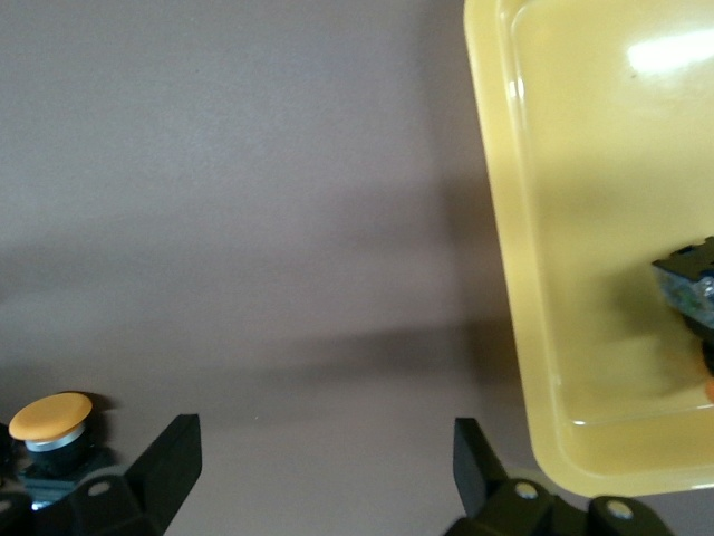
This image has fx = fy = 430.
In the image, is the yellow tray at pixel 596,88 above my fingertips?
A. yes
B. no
A.
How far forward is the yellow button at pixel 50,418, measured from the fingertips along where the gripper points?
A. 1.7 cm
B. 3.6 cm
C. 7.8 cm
C.
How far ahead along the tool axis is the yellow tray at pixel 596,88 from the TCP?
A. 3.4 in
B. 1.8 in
B.
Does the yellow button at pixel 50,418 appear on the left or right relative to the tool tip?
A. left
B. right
A.
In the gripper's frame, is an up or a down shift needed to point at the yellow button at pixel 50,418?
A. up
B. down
B.
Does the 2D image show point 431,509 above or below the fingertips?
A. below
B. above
A.
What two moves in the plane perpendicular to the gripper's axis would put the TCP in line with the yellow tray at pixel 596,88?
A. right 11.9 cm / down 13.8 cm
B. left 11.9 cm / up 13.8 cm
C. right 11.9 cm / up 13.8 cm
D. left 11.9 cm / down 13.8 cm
C.
